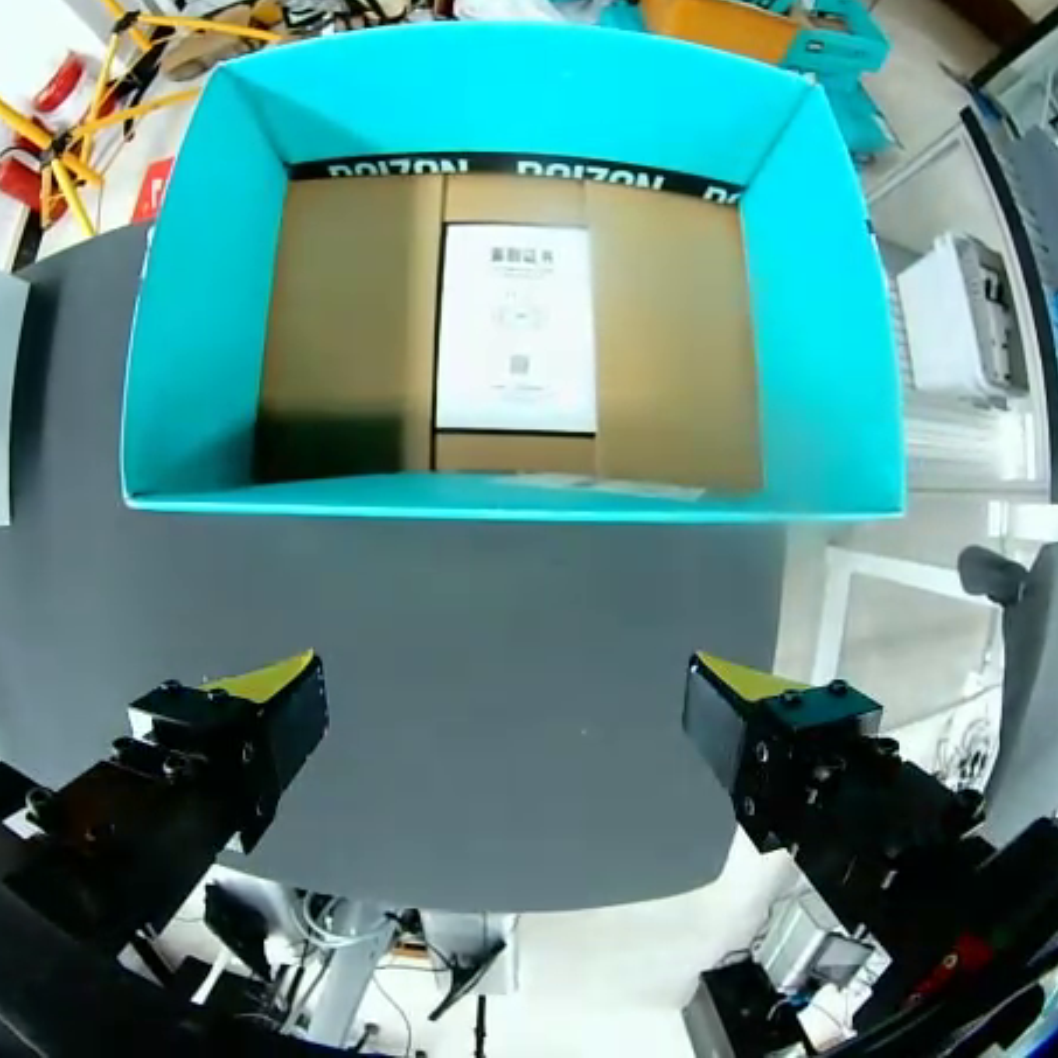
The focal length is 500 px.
the paper sheet width, estimated (millimetres) ... 111
depth reading for the paper sheet (millimetres) ... 347
dist the paper sheet at column 517, row 323 to the teal box at column 204, row 290 (millimetres) ... 220
